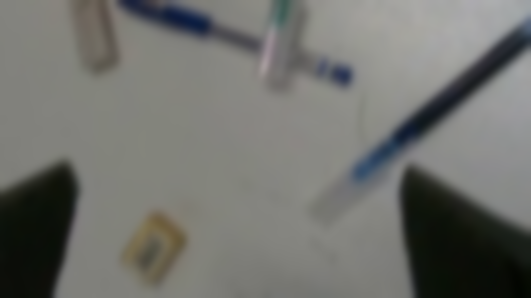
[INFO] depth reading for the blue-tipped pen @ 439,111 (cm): 27
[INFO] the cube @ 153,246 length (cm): 3
